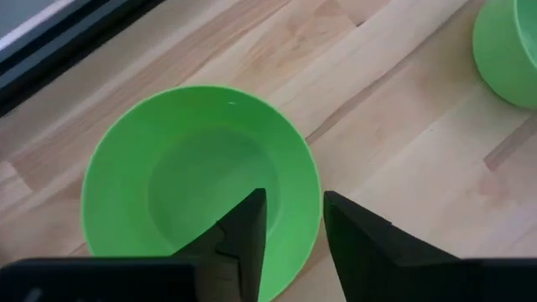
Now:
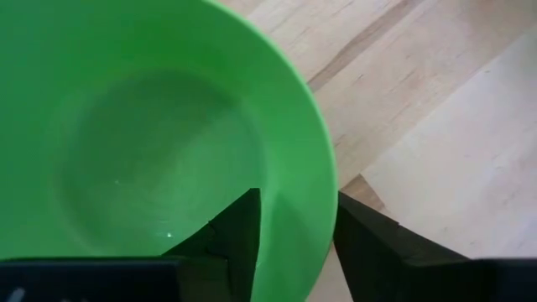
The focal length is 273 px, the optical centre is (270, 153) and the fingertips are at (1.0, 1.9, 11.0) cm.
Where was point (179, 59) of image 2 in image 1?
[227, 123]
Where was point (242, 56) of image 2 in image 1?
[265, 124]
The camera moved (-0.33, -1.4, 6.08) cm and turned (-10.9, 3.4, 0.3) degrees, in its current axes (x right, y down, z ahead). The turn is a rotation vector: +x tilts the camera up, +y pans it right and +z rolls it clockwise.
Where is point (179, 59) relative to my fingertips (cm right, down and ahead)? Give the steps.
Match in image 1: (227, 123)
Lens distortion: small
Corrected for the turn = (227, 123) rotated by (10.9, -3.4, -0.3) degrees = (208, 68)
Parallax in x = 208 − 179 = 29 px
Pixels from centre = 208 − 270 = -62 px
Depth = (focal length × move right − pixels from centre × move ahead) / parallax = (273 × (-0.33) − (-62) × 6.08) / 29 = (-90.09 − (-376.96)) / 29 = 286.87 / 29 = 9.9 cm
Right of the camera = (x − centre x) × depth / focal length = (179 − 270) × 9.9 / 273 = -3.3 cm
Down from the camera = (y − centre y) × depth / focal length = (59 − 153) × 9.9 / 273 = -3.4 cm
From the fingertips = (right, down, depth) − fingertips = (-3.3, -3.4, 9.9) − (1.0, 1.9, 11.0) = (-4.3, -5.3, -1.1) cm
Would the fingertips close on that exact spot? no
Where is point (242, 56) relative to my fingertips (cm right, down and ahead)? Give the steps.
Match in image 1: (265, 124)
Lens distortion: small
Corrected for the turn = (265, 124) rotated by (10.9, -3.4, -0.3) degrees = (248, 70)
Parallax in y = 70 − 56 = 14 px
Pixels from centre = 70 − 153 = -83 px
Depth = (focal length × move down − pixels from centre × move ahead) / parallax = (273 × (-1.4) − (-83) × 6.08) / 14 = (-382.2 − (-504.64)) / 14 = 122.44 / 14 = 8.7 cm
Right of the camera = (x − centre x) × depth / focal length = (242 − 270) × 8.7 / 273 = -0.9 cm
Down from the camera = (y − centre y) × depth / focal length = (56 − 153) × 8.7 / 273 = -3.1 cm
From the fingertips = (right, down, depth) − fingertips = (-0.9, -3.1, 8.7) − (1.0, 1.9, 11.0) = (-1.9, -5.0, -2.3) cm
Would the fingertips close on that exact spot? no
